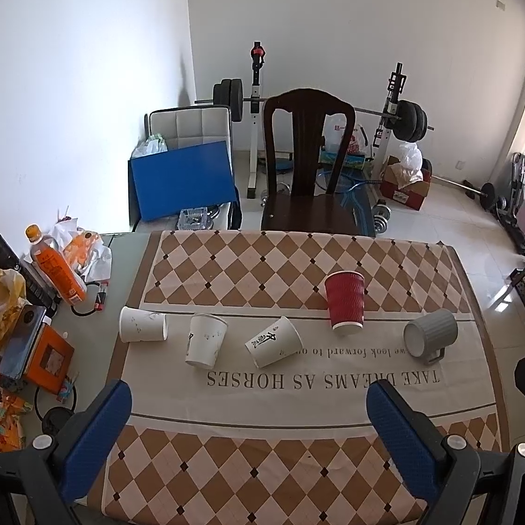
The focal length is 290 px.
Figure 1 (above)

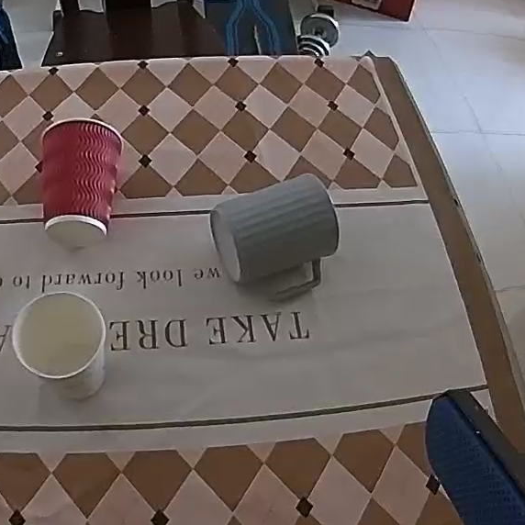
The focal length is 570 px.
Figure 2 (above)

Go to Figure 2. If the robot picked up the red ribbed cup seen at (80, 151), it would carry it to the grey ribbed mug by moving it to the right in the frame.
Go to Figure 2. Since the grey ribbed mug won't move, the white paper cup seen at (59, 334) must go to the right in the image to meet it.
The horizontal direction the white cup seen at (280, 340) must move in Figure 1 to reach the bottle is left.
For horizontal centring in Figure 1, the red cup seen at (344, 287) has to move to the left.
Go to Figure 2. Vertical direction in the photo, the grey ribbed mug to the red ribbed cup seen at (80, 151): up.
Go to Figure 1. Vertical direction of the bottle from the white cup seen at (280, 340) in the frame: up
